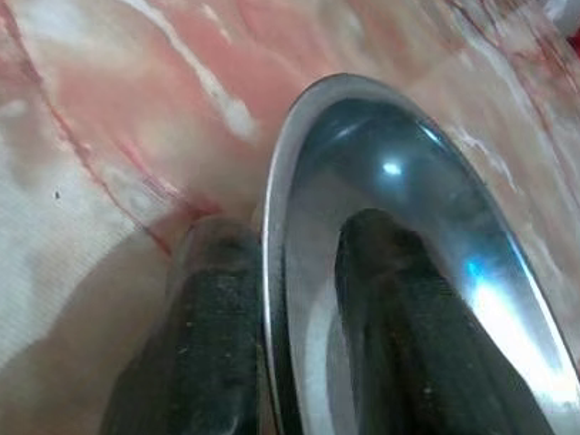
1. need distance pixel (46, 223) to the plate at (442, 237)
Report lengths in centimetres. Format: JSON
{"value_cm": 14.8}
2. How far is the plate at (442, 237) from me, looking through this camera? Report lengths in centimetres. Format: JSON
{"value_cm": 22.3}
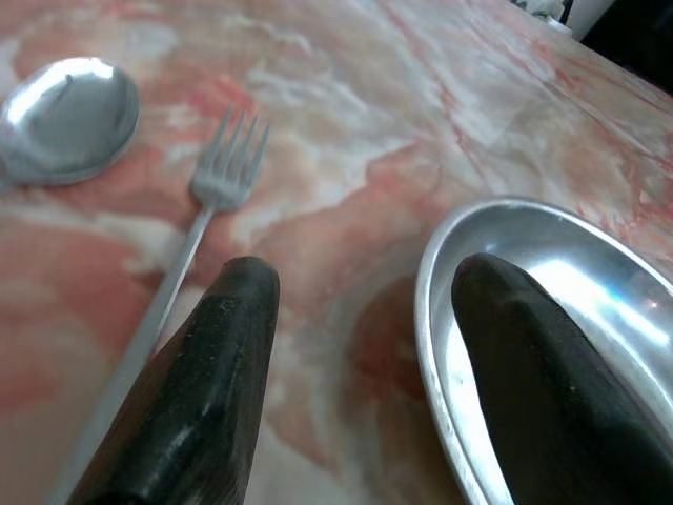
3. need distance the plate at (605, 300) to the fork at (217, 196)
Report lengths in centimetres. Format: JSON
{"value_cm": 20.3}
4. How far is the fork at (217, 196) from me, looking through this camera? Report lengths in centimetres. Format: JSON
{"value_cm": 17.3}
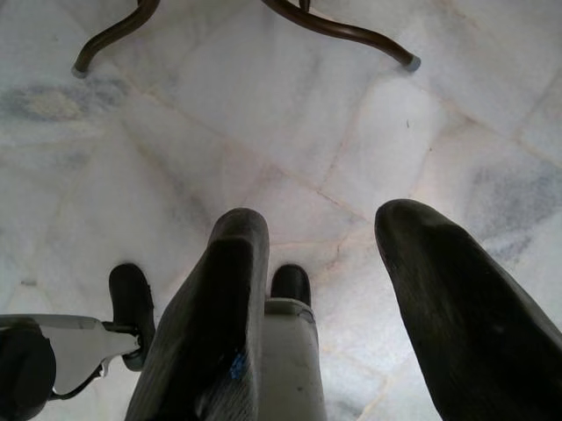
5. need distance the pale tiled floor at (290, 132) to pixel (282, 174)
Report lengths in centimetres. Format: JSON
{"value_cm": 8.1}
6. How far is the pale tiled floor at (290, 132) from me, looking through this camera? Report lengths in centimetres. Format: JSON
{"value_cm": 65.8}
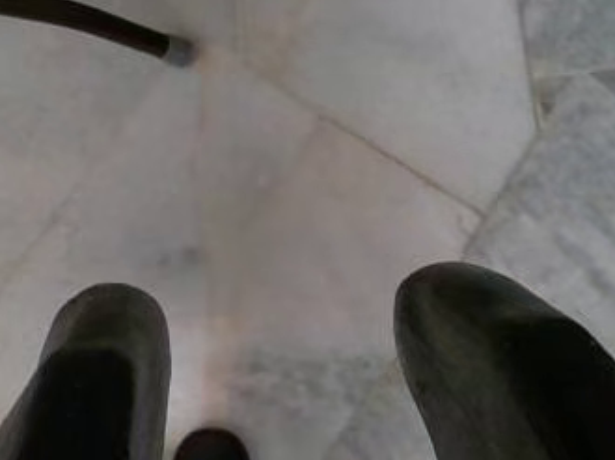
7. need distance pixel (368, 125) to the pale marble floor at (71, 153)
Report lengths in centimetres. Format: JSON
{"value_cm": 26.7}
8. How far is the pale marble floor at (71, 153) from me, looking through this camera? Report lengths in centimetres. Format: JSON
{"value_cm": 66.3}
